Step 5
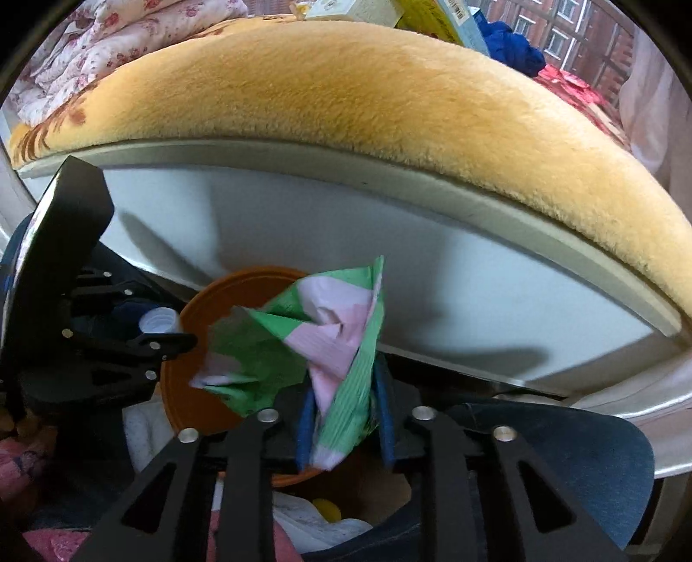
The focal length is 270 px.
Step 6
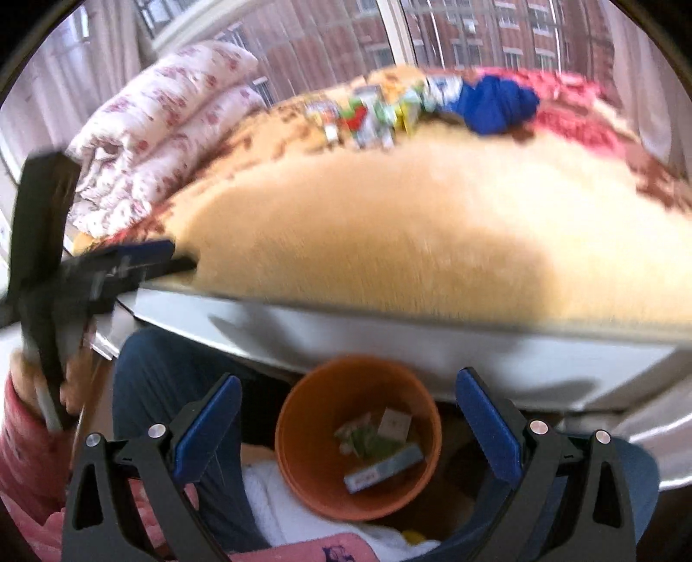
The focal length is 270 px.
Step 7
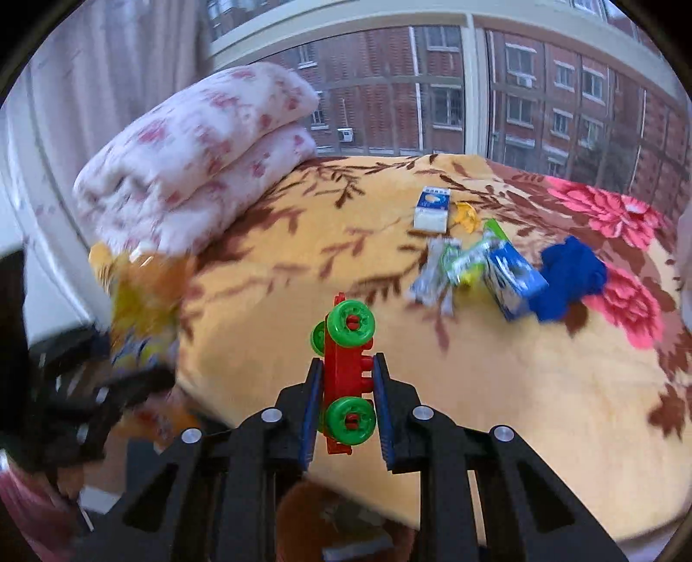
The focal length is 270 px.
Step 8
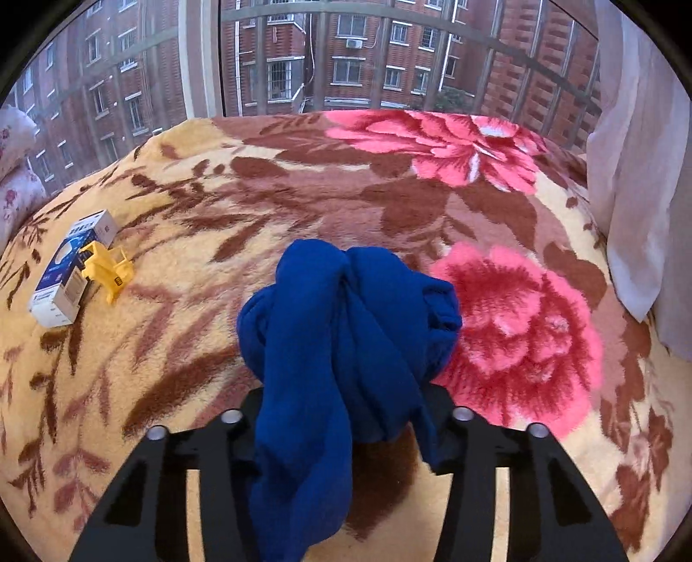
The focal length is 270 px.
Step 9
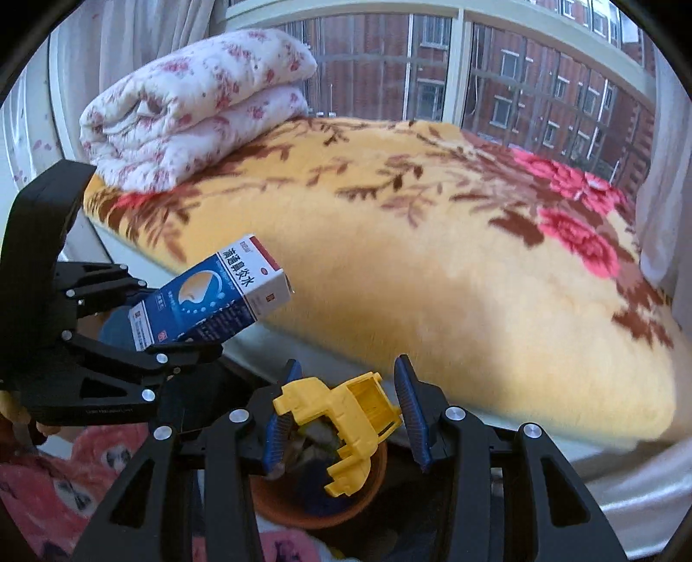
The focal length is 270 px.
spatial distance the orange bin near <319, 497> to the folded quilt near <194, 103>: 0.734 metres.
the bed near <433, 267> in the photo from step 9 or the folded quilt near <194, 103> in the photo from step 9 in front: The bed.
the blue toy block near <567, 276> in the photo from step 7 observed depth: 0.239 metres.
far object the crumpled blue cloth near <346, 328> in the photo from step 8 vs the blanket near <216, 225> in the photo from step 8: The blanket.
